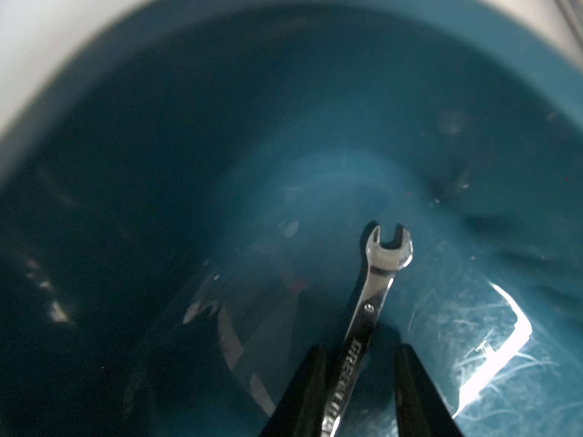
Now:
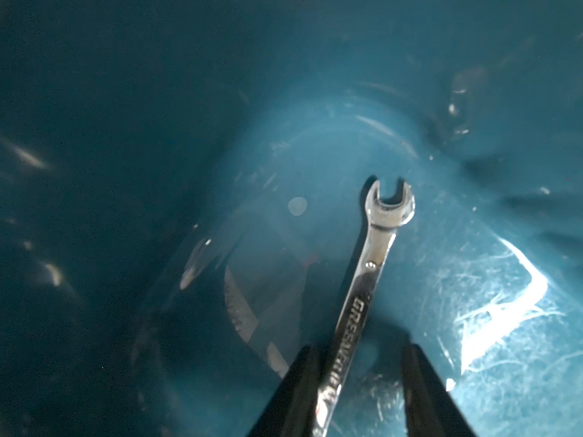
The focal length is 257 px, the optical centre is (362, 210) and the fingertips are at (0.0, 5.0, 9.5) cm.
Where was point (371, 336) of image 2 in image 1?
[367, 380]
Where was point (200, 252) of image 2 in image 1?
[207, 287]
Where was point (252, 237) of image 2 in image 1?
[257, 273]
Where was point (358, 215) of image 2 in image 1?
[358, 257]
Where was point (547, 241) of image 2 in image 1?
[541, 293]
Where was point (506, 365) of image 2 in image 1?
[503, 415]
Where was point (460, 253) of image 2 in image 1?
[459, 299]
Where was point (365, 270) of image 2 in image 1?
[364, 311]
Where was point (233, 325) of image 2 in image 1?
[224, 358]
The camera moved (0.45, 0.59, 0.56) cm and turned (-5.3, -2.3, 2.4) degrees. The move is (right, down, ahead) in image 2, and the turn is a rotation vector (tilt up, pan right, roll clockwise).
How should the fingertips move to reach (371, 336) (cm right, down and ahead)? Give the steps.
Same point in image 1: (367, 380)
Lens distortion: small
With the camera's turn undone = (367, 380) rotated by (5.3, 2.3, -2.4) degrees = (383, 347)
Shift in x = 383 - 371 = 12 px
Pixels from centre = 383 - 362 = 21 px
Depth = (focal length * move right - pixels from centre * move ahead) / shift = (257 * 0.45 - 21 * 0.56) / 12 = (115.65 - 11.76) / 12 = 103.89 / 12 = 8.7 cm
Right of the camera ≈ 0.3 cm
Down from the camera ≈ 4.0 cm
Offset = (right, down, depth) - fingertips = (0.3, 4.0, 8.7) - (0.0, 5.0, 9.5) = (0.3, -1.0, -0.8) cm
Between the fingers? maybe
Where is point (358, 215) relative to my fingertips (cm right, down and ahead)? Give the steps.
Same point in image 1: (358, 257)
Lens distortion: small, but non-square pixels can throw off triangulation
Estimated depth ≈ 8.7 cm
Right of the camera = (x - centre x) * depth / focal length = (358 - 362) * 8.7 / 257 = -0.1 cm
Down from the camera = (y - centre y) * depth / focal length = (215 - 210) * 8.7 / 257 = 0.2 cm
Offset = (right, down, depth) - fingertips = (-0.1, 0.2, 8.7) - (0.0, 5.0, 9.5) = (-0.1, -4.8, -0.8) cm
Between the fingers? no
